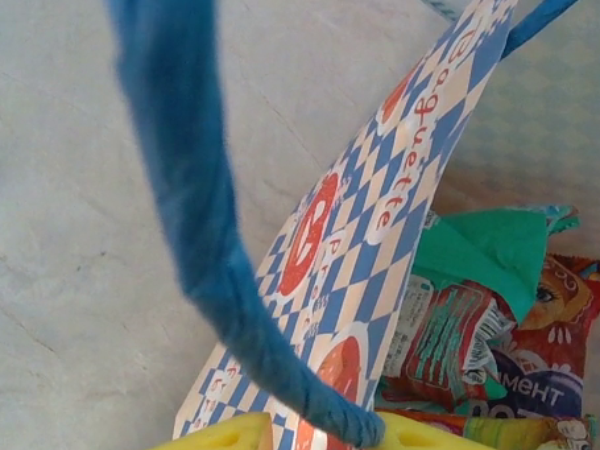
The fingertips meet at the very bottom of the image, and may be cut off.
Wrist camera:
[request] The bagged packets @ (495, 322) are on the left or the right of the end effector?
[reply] Right.
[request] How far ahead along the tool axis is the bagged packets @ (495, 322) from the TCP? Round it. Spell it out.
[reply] Eleven centimetres.
